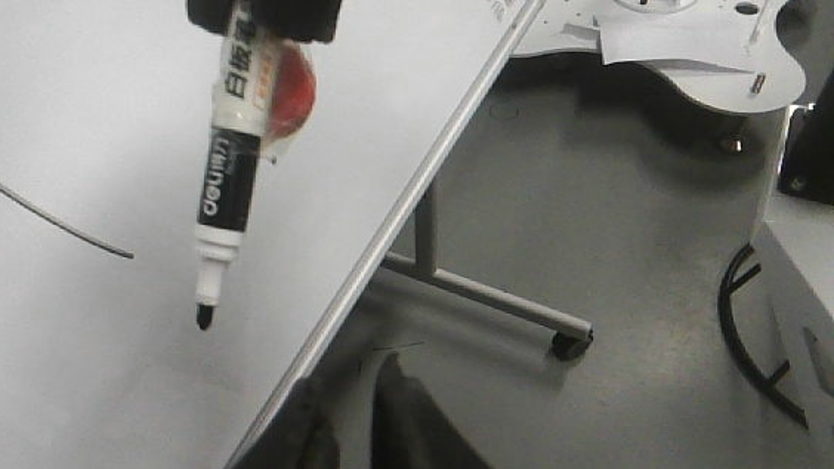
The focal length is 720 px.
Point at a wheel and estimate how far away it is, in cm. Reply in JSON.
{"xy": [570, 348], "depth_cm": 133.3}
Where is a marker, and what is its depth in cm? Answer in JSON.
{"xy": [244, 89], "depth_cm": 20.1}
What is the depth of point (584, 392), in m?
1.312
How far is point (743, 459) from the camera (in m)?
1.218
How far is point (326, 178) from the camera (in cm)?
51.0
